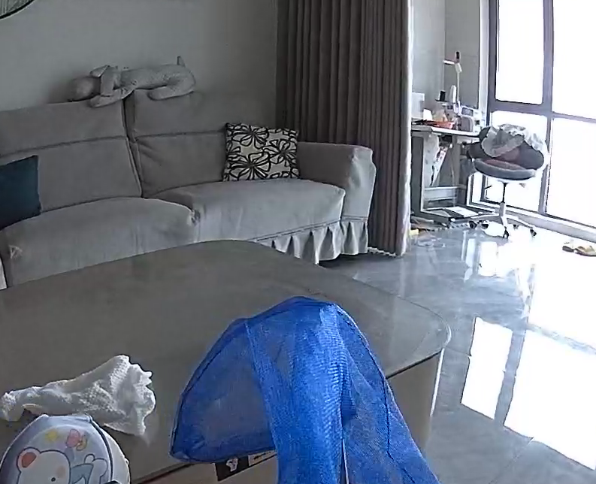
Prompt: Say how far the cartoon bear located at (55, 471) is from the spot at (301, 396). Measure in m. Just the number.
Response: 0.10

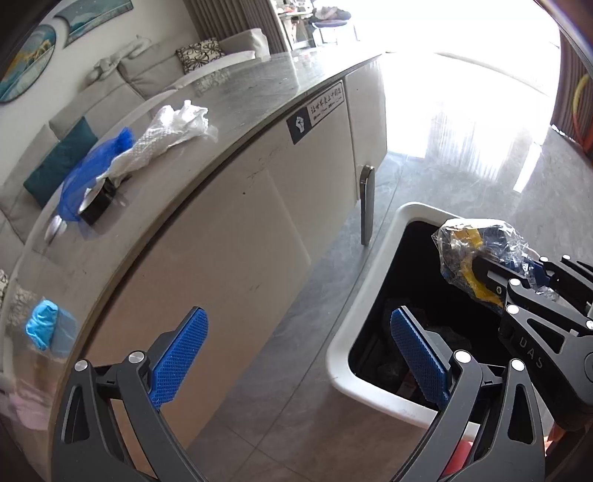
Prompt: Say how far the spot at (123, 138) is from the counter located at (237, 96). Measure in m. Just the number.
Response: 0.16

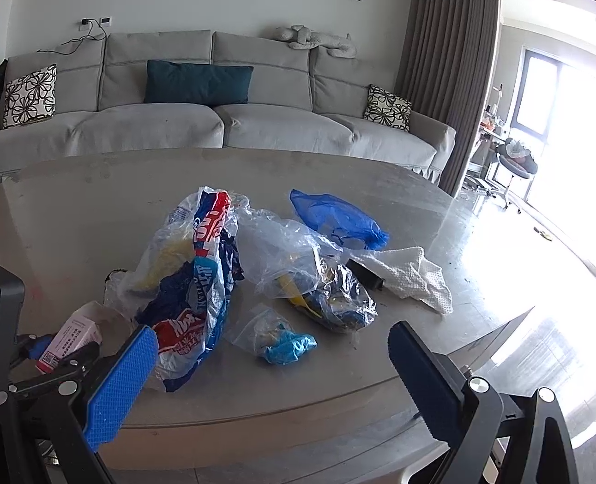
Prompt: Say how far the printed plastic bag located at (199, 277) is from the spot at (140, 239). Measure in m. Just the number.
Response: 0.18

